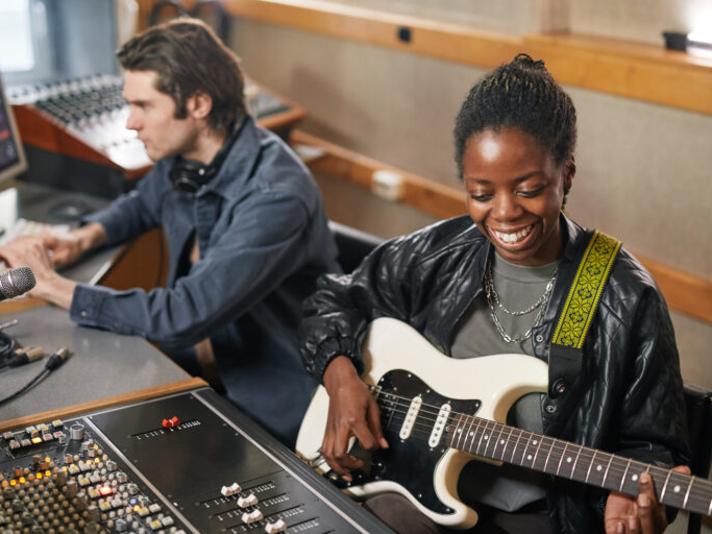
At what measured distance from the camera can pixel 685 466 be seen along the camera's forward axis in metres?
1.31

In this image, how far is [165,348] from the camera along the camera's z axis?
76.7 inches

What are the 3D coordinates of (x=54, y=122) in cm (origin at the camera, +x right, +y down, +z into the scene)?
(-97, -47, 269)

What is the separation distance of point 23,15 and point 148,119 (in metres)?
1.53

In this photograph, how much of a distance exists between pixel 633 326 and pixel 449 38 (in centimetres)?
184

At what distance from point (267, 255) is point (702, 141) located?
1.27 m

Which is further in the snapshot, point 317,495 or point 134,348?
point 134,348

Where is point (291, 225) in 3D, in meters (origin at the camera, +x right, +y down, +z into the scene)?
(-0.15, -0.10, 1.96)

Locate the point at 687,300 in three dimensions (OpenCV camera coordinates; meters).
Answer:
(0.97, 0.10, 2.44)

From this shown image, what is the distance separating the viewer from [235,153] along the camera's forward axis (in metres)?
2.06

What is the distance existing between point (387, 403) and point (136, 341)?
587 millimetres

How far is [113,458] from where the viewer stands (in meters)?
1.37

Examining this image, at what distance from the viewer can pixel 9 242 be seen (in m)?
2.05

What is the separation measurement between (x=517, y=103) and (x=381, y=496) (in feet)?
2.45

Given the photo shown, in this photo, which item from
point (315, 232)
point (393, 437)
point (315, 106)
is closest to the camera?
point (393, 437)

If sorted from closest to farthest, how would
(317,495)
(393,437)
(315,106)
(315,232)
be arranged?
1. (317,495)
2. (393,437)
3. (315,232)
4. (315,106)

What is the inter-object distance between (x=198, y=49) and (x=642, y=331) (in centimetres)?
130

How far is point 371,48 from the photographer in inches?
133

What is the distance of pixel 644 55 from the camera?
7.78 ft

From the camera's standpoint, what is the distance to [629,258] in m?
1.49

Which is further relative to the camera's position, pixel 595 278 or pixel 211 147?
pixel 211 147

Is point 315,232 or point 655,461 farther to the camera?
point 315,232

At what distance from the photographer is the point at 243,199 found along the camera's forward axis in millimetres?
2021
